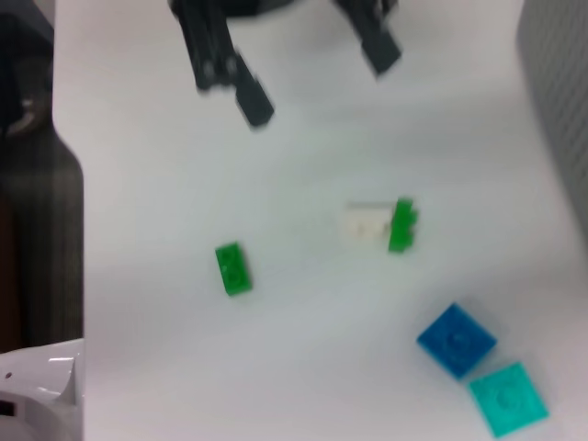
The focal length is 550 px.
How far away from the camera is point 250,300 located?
0.354m

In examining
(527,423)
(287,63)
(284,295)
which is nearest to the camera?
(527,423)

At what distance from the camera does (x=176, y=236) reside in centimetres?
38.0

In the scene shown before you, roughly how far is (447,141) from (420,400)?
0.569 feet

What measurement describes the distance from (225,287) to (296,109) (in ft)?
0.474

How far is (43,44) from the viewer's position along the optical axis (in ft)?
4.770

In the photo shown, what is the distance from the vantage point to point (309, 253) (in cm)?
36.2

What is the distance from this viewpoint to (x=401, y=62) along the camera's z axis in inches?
16.42

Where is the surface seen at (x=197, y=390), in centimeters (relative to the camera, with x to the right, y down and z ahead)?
(-6.1, 10.0, 33.5)

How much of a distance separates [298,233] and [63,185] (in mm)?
1125

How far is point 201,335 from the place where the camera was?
1.143 feet

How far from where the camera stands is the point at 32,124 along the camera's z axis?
1360 mm

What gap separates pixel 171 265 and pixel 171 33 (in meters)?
0.203

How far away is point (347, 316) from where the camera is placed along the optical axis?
0.341 m

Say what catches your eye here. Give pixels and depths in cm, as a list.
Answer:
- green-and-white block (380, 225): 35.4 cm

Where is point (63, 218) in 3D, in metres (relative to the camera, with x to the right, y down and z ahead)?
(-0.548, -0.013, 1.305)

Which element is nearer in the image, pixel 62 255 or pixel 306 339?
pixel 306 339

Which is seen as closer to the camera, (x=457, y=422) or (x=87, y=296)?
(x=457, y=422)
